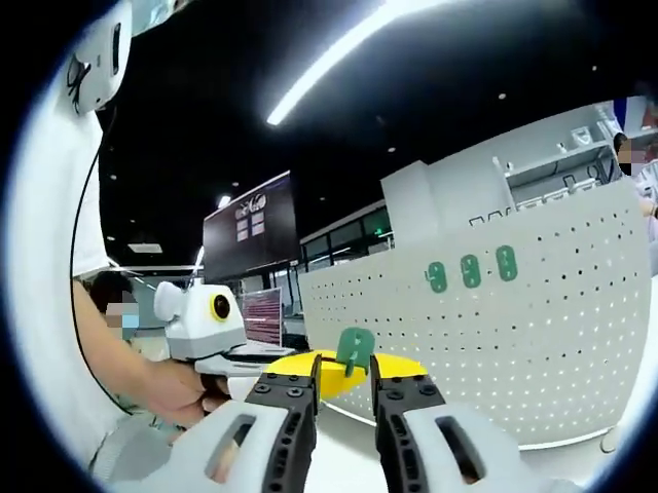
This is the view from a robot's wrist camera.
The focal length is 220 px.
- the spot at pixel (519,227) depth value: 0.20 m.
- the spot at pixel (468,361) compared to the spot at pixel (198,264), nearer: The spot at pixel (468,361).
- the spot at pixel (354,121) to the spot at pixel (198,264) straight line: 4.88 m.
- distance camera to the spot at pixel (470,105): 1.70 m.
- Distance (the spot at pixel (470,105), the spot at pixel (298,112)): 1.89 m.
